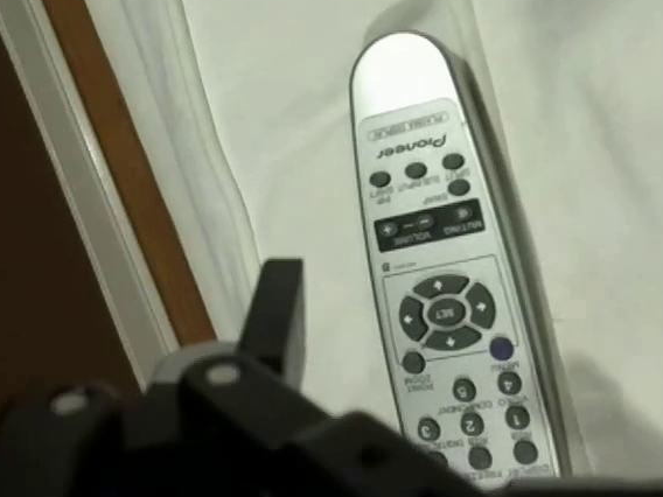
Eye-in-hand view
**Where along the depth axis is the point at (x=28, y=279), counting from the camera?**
about 164.8 centimeters

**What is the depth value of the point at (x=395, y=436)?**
about 9.6 centimeters

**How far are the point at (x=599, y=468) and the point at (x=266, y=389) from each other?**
about 19.6 centimeters

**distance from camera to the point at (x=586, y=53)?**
about 27.1 centimeters

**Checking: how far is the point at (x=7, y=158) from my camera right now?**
about 159.9 centimeters

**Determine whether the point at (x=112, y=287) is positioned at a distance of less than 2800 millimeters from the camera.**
yes

